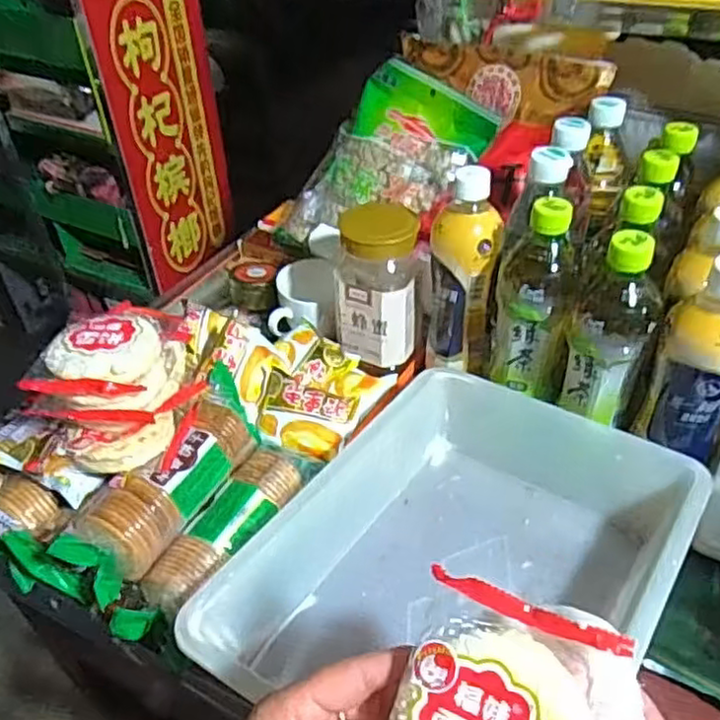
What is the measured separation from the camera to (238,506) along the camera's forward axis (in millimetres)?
513

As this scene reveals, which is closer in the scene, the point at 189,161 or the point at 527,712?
the point at 527,712

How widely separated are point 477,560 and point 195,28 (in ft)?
4.931

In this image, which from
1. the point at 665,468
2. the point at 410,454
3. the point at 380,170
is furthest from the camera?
the point at 380,170

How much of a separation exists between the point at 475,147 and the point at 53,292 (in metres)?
1.512

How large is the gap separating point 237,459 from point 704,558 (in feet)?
1.217

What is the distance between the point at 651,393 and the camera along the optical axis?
1.746ft

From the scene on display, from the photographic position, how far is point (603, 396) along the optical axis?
0.559m

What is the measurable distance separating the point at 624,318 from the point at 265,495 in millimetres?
302

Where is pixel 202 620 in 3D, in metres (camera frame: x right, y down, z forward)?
(-0.099, 0.164, 0.417)

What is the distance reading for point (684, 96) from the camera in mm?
728

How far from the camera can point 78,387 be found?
478 mm

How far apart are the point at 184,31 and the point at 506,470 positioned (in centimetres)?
140.1

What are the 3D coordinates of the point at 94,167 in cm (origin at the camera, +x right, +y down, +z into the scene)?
(-60.8, -43.5, 162.2)

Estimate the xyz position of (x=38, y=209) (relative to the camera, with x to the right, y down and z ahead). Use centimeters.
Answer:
(-79.8, -36.8, 175.4)

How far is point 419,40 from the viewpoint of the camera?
31.42 inches

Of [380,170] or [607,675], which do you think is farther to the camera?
[380,170]

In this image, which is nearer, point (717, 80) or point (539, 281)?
point (539, 281)

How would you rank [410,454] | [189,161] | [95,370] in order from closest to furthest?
[95,370], [410,454], [189,161]

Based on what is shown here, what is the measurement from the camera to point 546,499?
577 millimetres

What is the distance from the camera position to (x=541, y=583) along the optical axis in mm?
507

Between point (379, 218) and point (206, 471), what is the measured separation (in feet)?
0.937

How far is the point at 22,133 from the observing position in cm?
170.2
